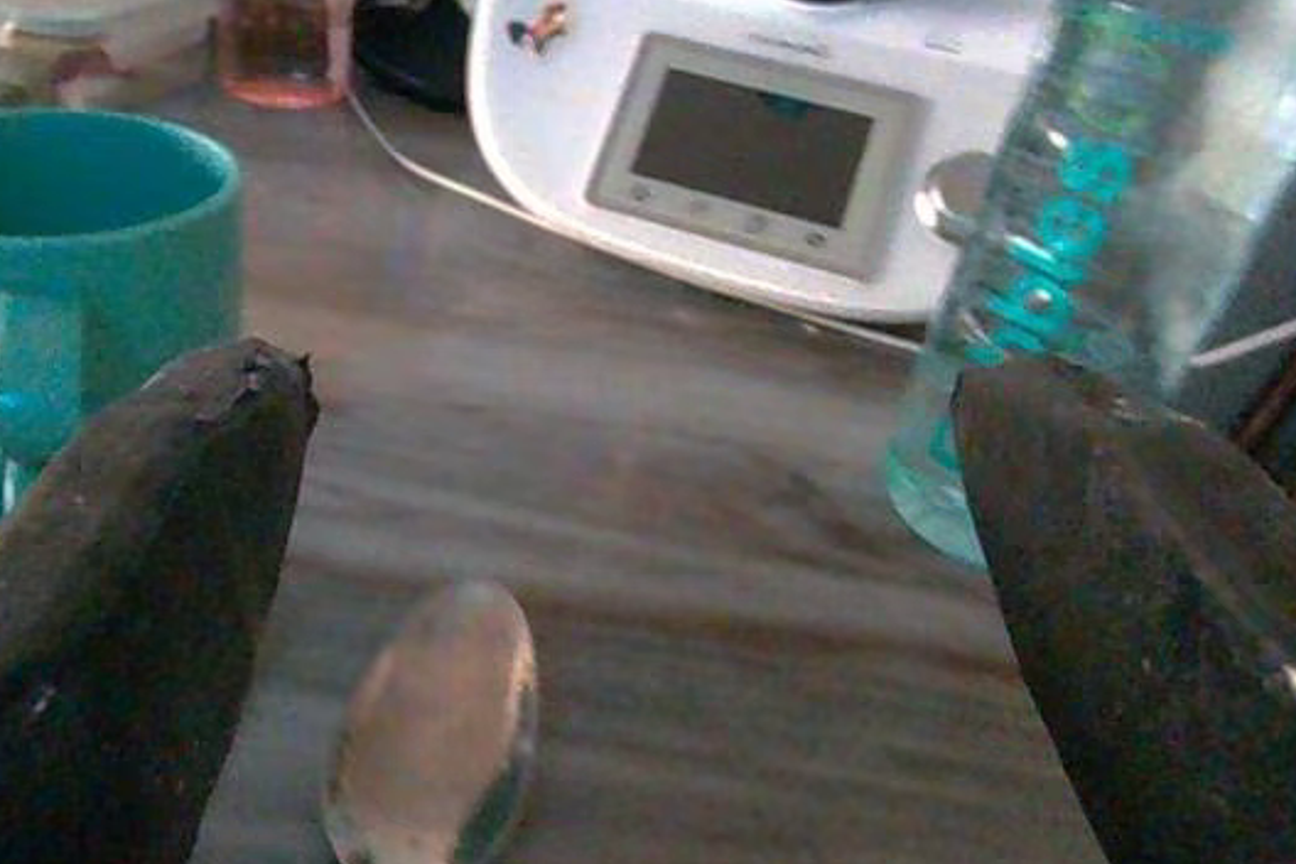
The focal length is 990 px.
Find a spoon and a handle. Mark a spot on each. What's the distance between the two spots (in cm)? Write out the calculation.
Spoon: pixel (433, 754), depth ≈ 20.4 cm
Handle: pixel (35, 337), depth ≈ 18.9 cm
Difference across the image ≈ 11.4 cm
Depth difference = 20.4 − 18.9 = 1.5 cm
Total distance = √(difference across the image² + depth difference²) = √(11.4² + 1.5²) = 11.5 cm
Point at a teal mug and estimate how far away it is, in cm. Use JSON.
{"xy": [45, 251], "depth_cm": 19.0}
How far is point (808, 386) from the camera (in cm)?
36.9
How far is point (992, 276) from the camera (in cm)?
26.7
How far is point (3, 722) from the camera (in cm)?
5.5
